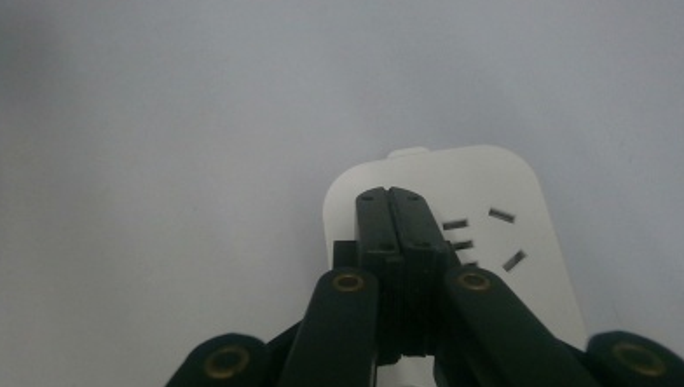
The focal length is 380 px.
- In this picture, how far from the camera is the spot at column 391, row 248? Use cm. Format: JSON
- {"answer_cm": 7.2}
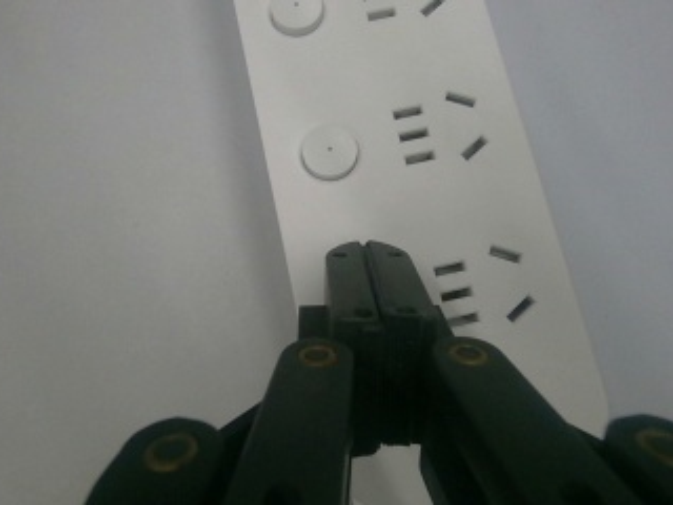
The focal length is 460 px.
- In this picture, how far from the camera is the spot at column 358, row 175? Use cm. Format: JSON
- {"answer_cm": 11.6}
